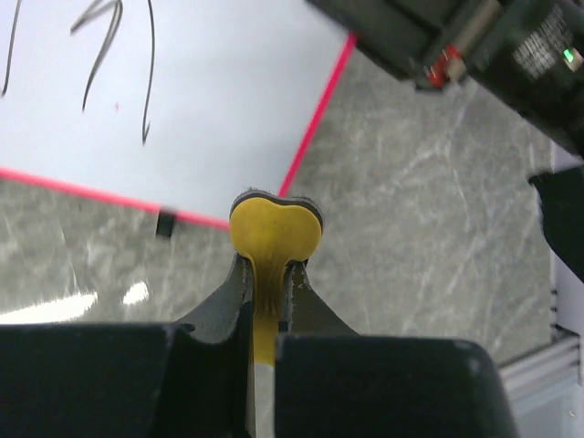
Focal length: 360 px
Am I right that the spot at pixel (206, 163) is closer to the camera than the spot at pixel (181, 25), or not? (Y/N)
=> N
Am I right that the spot at pixel (68, 33) is closer to the camera than the spot at pixel (563, 422), or not? (Y/N)
=> Y
Am I right that the spot at pixel (394, 278) is closer to the camera than the spot at pixel (114, 20), or not? (Y/N)
=> N
Depth of the spot at pixel (318, 19) from the viewer? Use centimetres.
=> 21.5 cm
What is the Euclidean distance between the spot at pixel (394, 278) and the spot at pixel (206, 163)? Use centimetres.
=> 26.8 cm
